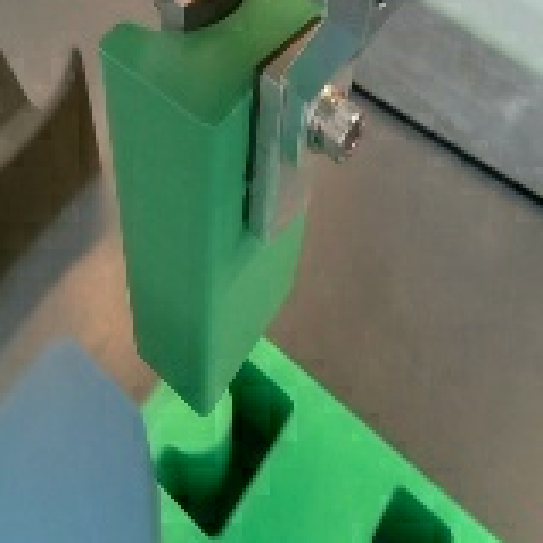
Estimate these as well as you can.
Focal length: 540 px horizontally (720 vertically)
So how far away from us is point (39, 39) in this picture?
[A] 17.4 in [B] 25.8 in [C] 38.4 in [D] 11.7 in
A
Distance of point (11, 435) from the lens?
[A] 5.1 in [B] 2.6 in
A
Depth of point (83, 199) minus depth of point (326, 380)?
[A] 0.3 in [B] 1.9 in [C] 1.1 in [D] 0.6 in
B
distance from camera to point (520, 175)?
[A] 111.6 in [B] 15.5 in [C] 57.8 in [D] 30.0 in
B
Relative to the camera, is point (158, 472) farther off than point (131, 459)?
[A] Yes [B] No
A
